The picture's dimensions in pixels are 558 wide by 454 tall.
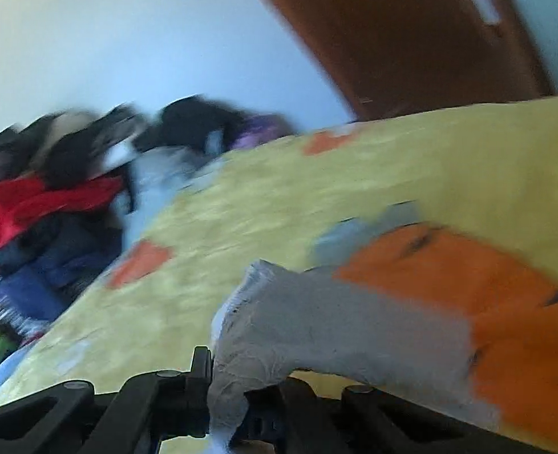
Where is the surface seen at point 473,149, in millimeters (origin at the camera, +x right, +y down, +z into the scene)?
(110, -44, 220)

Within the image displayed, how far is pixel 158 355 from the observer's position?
11.02 inches

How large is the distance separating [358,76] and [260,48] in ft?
1.487

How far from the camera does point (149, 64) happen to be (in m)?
1.758

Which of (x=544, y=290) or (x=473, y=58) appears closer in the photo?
(x=544, y=290)

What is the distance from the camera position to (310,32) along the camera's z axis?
1.763 metres

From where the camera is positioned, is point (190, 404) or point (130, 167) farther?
point (130, 167)

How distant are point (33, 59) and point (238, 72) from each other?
997mm

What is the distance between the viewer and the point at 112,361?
0.324m

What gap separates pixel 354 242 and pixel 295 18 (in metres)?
1.767

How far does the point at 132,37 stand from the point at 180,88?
327 millimetres

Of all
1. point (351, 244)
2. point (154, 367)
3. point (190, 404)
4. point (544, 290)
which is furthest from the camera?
point (154, 367)

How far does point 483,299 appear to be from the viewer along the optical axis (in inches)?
5.75

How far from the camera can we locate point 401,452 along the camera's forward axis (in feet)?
0.205

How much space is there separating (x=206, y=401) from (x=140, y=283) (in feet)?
1.193

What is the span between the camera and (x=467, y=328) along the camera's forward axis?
0.139m

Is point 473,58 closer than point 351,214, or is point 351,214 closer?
point 351,214

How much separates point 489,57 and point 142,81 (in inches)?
63.12

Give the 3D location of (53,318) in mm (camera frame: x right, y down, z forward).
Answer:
(-758, 307, 1272)

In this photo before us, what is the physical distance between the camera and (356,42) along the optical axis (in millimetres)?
1781

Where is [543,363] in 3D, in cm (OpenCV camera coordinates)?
(8.6, 4.0, 11.1)

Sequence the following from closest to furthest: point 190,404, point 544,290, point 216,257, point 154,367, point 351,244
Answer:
point 190,404
point 544,290
point 351,244
point 154,367
point 216,257

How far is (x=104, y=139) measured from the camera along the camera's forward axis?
1.558 meters
